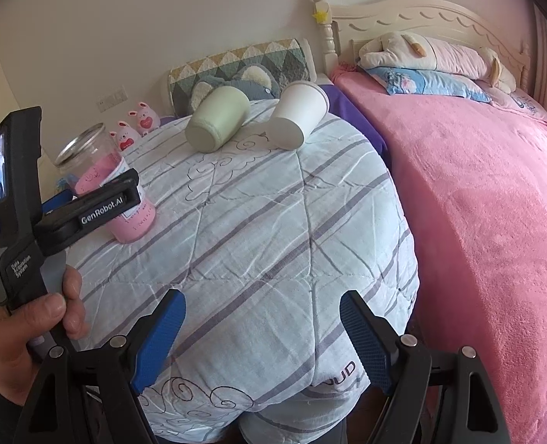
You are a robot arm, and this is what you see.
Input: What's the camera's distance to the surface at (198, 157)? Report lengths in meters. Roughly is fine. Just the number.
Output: 0.34
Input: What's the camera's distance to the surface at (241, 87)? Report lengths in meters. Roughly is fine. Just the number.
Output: 0.87
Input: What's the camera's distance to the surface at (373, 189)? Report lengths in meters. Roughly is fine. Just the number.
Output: 0.23
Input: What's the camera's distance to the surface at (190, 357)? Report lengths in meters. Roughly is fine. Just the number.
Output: 0.15
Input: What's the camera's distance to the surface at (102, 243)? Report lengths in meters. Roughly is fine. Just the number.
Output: 0.25
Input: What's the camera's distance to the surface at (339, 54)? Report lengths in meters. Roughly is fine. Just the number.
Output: 0.99
